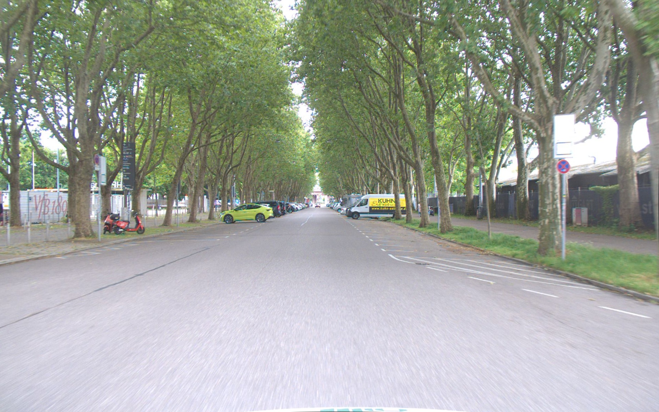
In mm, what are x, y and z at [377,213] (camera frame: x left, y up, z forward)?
(-4506, -1114, 58311)

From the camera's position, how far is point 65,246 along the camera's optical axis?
2278 cm

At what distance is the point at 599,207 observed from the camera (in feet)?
99.1

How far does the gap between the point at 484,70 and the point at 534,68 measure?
181cm

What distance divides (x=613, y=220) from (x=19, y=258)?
89.9 ft

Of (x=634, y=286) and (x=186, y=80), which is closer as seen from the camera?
(x=634, y=286)

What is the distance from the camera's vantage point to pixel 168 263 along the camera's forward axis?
15.2 metres

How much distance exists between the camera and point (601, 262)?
46.6ft

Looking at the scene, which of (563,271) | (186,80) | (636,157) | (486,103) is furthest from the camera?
(486,103)

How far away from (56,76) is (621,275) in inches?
1801

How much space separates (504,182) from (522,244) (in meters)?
38.9

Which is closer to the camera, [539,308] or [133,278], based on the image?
[539,308]

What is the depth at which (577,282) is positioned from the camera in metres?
12.6

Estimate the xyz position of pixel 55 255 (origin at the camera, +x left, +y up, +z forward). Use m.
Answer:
(9.65, -1.75, 19.11)

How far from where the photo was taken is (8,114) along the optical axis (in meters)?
30.6

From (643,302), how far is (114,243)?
842 inches

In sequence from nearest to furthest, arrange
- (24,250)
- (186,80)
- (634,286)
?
(634,286)
(24,250)
(186,80)

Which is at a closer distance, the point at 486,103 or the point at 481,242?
the point at 481,242

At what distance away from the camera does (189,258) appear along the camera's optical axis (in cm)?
1648

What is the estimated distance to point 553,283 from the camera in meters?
12.2

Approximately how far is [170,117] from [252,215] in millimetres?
15719

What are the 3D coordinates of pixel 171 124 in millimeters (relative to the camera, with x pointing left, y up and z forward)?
(17233, 7836, 58476)

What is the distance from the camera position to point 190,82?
3134 centimetres
